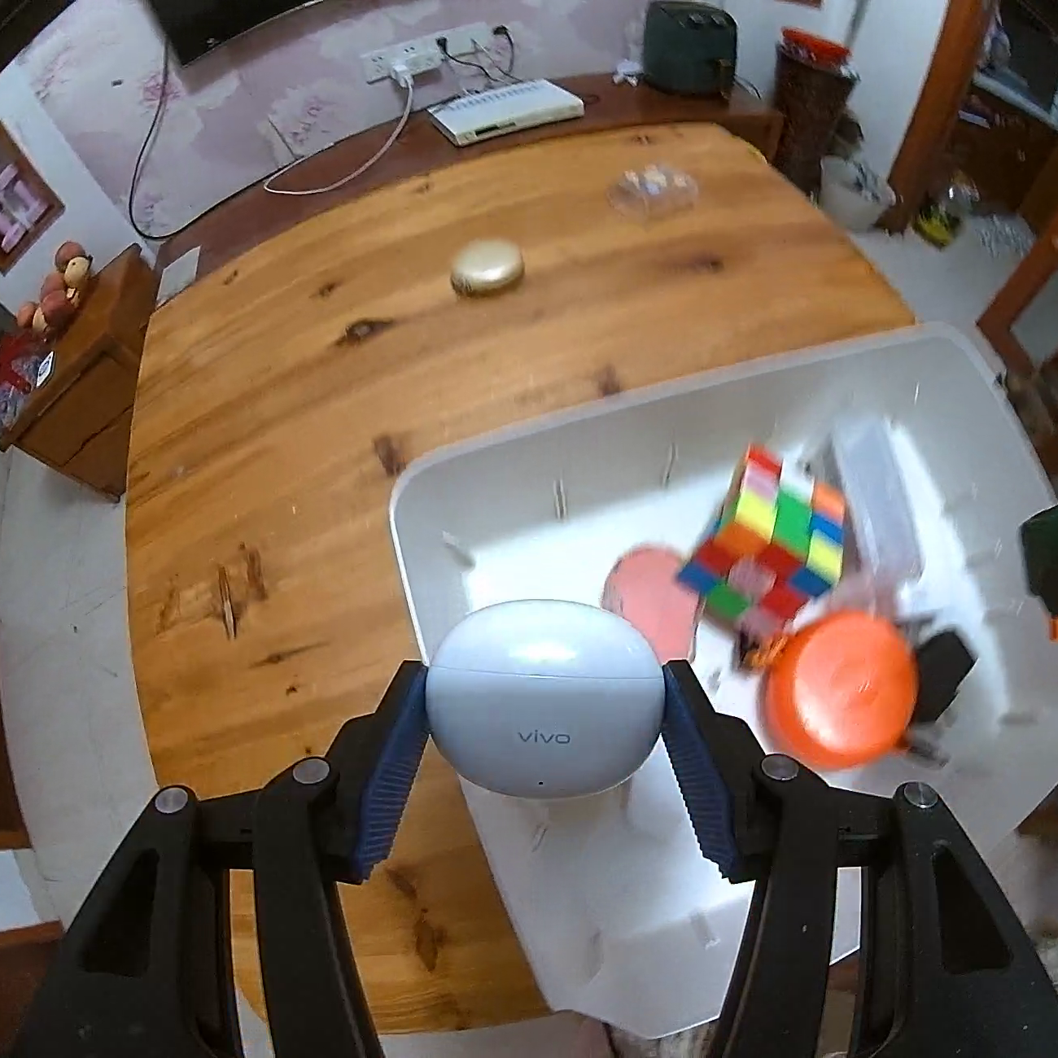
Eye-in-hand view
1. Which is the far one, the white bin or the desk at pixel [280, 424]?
the desk
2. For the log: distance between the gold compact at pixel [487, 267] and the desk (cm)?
17.4 cm
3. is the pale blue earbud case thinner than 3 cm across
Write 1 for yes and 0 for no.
0
